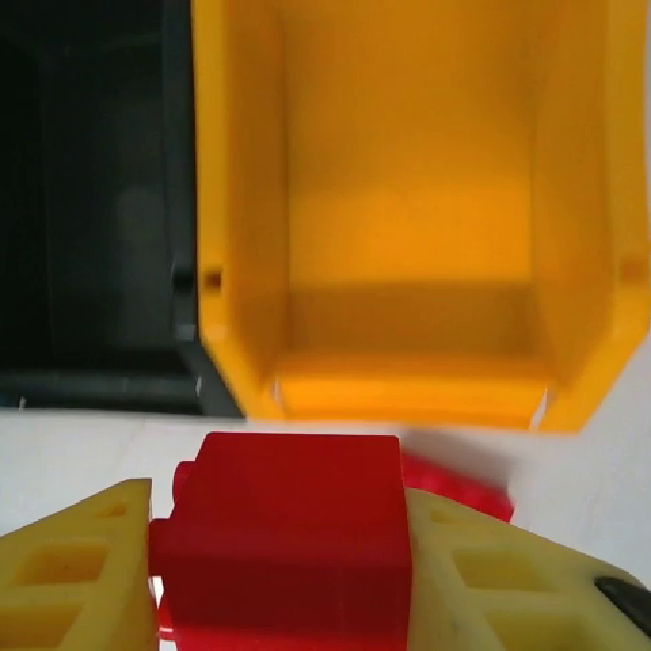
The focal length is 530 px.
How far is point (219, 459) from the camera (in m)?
0.092
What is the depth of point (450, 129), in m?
0.211
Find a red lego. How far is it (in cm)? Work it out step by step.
Pixel: (281, 549)
Edge pixels: (151, 541), (408, 541)
Size in pixels = 408 - 151 = 257 px
Real size ≈ 3.6 cm
Depth = focal length × real size / size in pixels = 530 × 3.6 / 257 = 7.4 cm
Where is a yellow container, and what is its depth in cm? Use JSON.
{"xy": [426, 238], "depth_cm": 21.6}
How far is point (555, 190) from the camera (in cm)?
18.0
